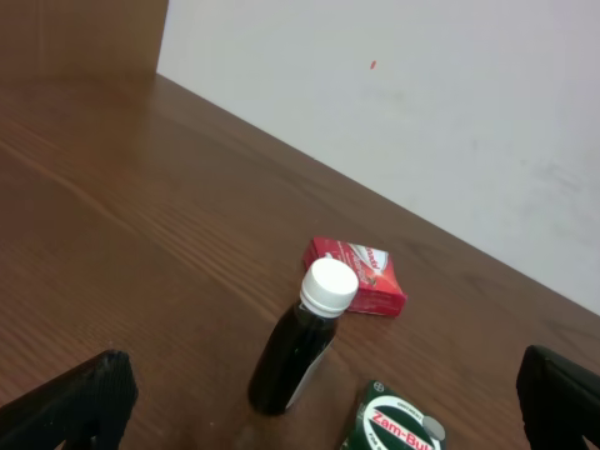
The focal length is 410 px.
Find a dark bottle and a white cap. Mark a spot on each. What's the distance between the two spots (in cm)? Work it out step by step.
Dark bottle: at (304, 331), depth ~ 22.8 cm
White cap: at (329, 289), depth ~ 21.7 cm
Gap in the image plane ~ 2.9 cm
Depth gap = 22.8 - 21.7 = 1.1 cm
Distance = sqrt(gap in the image plane**2 + depth gap**2) = sqrt(2.9**2 + 1.1**2) = 3.1 cm
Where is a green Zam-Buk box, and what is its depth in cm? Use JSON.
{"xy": [393, 426], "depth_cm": 26.3}
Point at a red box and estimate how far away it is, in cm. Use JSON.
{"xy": [379, 299], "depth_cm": 37.7}
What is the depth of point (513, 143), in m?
0.544
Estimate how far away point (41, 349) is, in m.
0.248
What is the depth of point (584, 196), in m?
0.533
